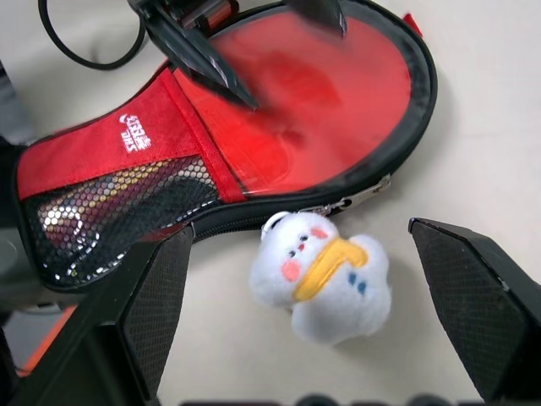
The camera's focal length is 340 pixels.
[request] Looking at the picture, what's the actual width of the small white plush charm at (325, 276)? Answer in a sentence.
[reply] The real width of the small white plush charm at (325, 276) is roughly 6.1 centimeters.
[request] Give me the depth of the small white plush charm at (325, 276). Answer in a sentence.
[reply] The small white plush charm at (325, 276) sits 13.5 centimeters from the camera.
